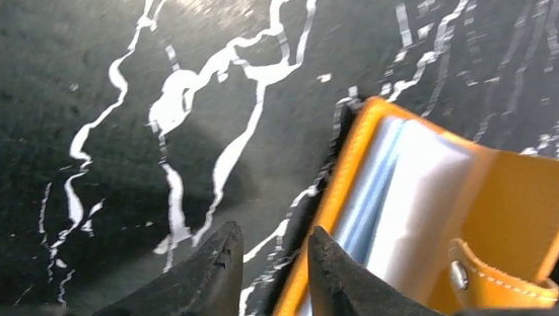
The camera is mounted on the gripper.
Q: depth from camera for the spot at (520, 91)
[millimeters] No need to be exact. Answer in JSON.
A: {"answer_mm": 233}
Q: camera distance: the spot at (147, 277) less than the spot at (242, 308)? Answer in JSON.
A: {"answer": true}
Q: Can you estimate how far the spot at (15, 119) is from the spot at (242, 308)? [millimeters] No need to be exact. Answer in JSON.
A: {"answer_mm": 109}
